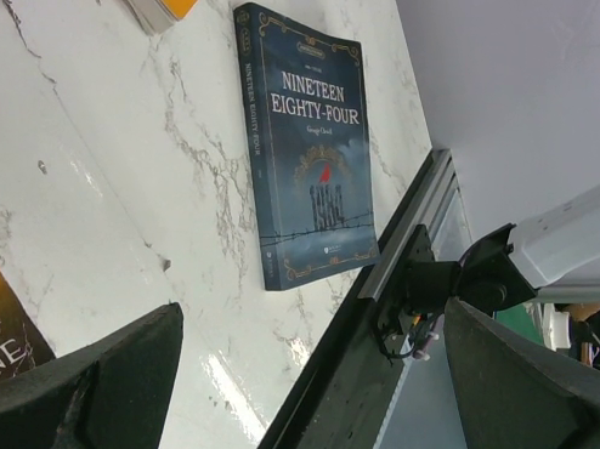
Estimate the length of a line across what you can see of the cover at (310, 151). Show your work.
Physical size ≈ 20.8 cm
Edges: (297, 22), (323, 276)
Apparent size = sqrt((323 - 297)^2 + (276 - 22)^2) = 255 px
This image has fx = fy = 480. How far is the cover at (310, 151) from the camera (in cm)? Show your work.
Distance from the camera = focal length * physical size / apparent size = 480 * 20.8 / 255 = 39.2 cm
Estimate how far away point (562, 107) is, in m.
0.681
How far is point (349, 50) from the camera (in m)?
0.438
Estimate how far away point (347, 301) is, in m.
0.478
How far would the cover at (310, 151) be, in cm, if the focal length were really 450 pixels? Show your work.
Distance from the camera = focal length * physical size / apparent size = 450 * 20.8 / 255 = 36.7 cm
